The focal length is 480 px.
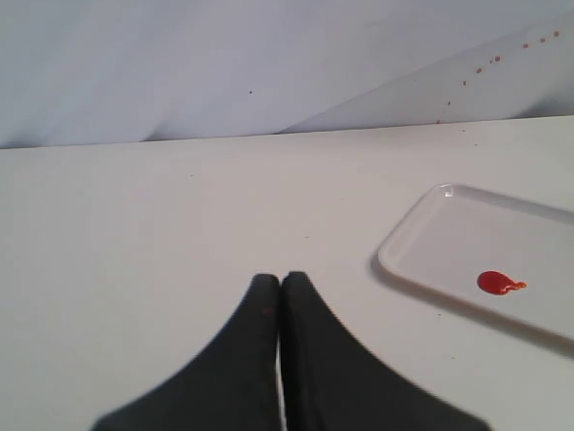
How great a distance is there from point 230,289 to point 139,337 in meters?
0.08

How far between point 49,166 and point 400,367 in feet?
1.71

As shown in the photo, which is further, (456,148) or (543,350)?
(456,148)

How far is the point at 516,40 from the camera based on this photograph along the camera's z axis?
2.197ft

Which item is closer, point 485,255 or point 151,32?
point 485,255

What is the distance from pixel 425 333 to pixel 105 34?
51.1cm

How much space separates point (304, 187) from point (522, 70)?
1.265 feet

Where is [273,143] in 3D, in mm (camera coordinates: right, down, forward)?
(-19, -102, 680)

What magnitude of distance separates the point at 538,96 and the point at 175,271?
1.968 ft

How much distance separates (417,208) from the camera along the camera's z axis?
51.1cm

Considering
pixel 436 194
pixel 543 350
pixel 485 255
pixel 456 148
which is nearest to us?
pixel 543 350

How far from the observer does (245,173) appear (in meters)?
0.61

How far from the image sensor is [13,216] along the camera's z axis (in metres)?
0.53

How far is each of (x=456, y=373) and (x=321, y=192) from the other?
0.27 meters

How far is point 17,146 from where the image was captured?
68.2 centimetres

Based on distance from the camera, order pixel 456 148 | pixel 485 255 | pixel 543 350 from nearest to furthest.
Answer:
pixel 543 350 < pixel 485 255 < pixel 456 148

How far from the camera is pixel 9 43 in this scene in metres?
0.59

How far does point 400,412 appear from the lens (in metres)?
0.07

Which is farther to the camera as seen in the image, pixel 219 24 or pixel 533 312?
pixel 219 24

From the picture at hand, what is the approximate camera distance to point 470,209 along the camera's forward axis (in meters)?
0.51

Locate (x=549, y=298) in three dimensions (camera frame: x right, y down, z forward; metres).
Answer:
(0.209, 0.066, 0.394)

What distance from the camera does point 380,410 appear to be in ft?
0.21

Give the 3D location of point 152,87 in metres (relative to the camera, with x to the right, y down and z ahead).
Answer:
(-0.183, -0.175, 0.647)
